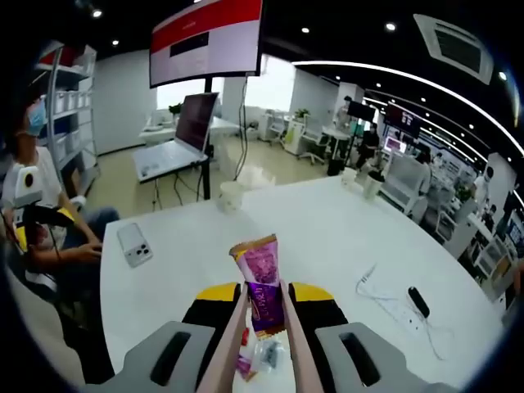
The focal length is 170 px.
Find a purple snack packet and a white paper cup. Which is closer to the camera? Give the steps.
Purple snack packet: at (255, 257), depth ≈ 12.7 cm
White paper cup: at (232, 191), depth ≈ 48.9 cm
Compare the depths: 12.7 < 48.9
Closer: purple snack packet
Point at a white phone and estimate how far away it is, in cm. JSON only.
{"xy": [133, 243], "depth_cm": 34.1}
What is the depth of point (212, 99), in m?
0.513
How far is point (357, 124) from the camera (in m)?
3.015
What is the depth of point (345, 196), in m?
0.742
